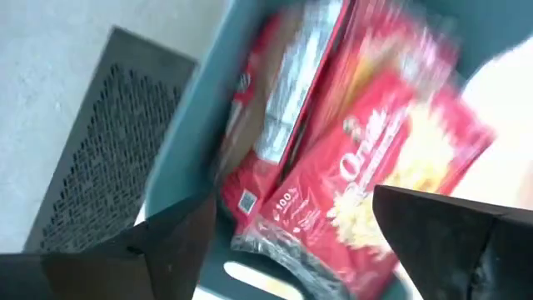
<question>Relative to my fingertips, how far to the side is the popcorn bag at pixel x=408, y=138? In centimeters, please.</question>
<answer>right by 8.0 centimeters</answer>
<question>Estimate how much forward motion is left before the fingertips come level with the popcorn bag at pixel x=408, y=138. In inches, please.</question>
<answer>2.7 inches</answer>
